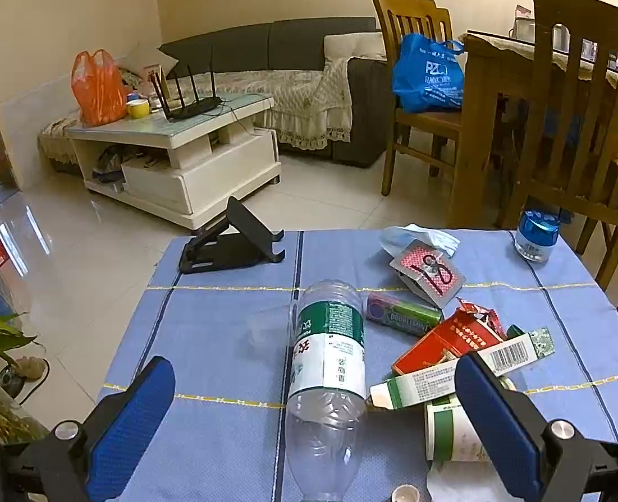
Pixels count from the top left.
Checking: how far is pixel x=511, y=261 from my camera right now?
~0.421 meters

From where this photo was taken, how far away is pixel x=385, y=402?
~0.233 meters

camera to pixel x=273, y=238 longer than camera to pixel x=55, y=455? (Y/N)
Y

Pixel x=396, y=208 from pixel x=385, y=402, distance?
~1.256 meters

